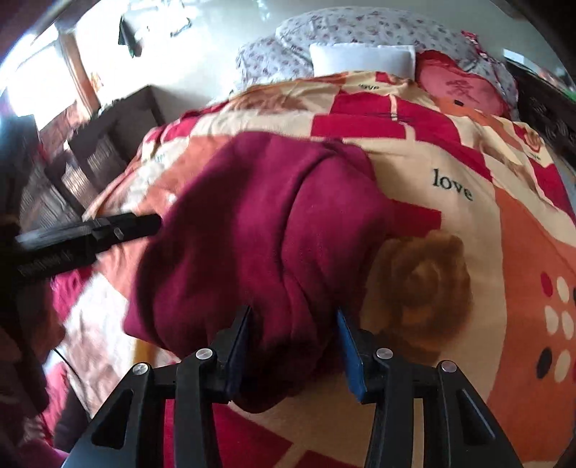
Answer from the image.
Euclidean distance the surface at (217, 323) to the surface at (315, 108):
446 mm.
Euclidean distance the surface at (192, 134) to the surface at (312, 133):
258 mm.
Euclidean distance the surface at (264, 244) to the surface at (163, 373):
99 mm.
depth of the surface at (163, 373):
67 mm.
